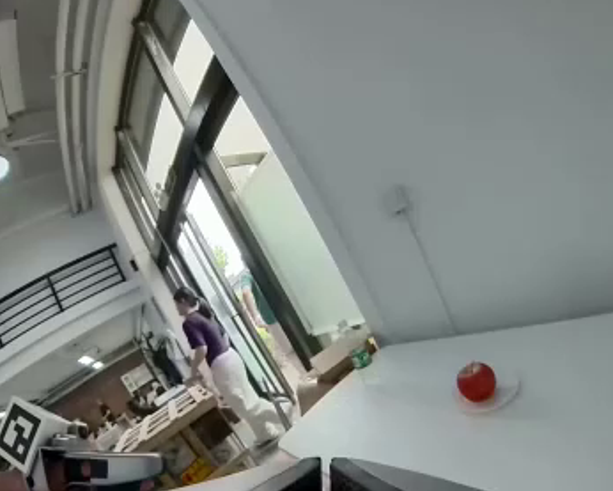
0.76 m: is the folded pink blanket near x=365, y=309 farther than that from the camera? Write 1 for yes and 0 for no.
No folded pink blanket in view, so I can't say.

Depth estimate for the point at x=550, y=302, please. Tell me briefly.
Approximately 0.594 m.

